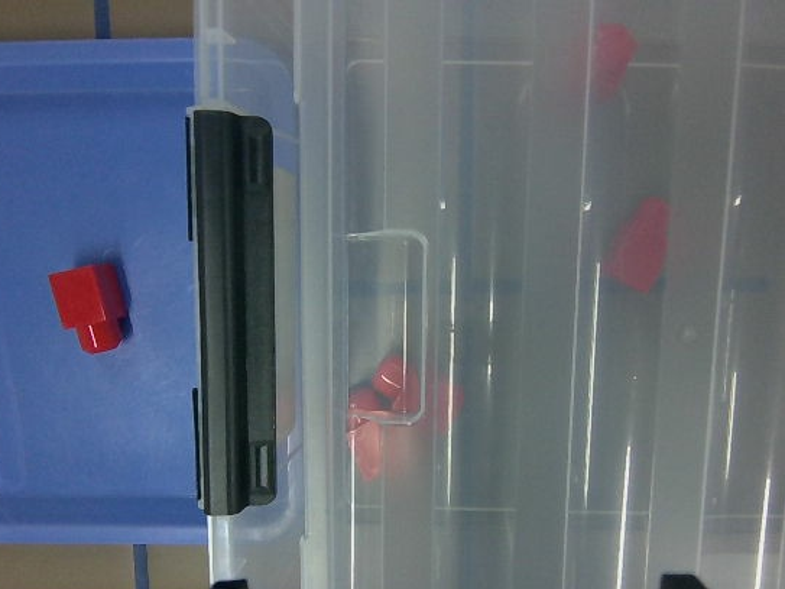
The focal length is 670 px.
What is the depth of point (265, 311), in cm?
30.0
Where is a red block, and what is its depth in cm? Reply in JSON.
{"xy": [86, 307], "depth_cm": 43.5}
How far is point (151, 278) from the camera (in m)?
0.458
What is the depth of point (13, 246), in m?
0.457
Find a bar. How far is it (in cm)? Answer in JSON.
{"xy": [233, 304], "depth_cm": 29.2}
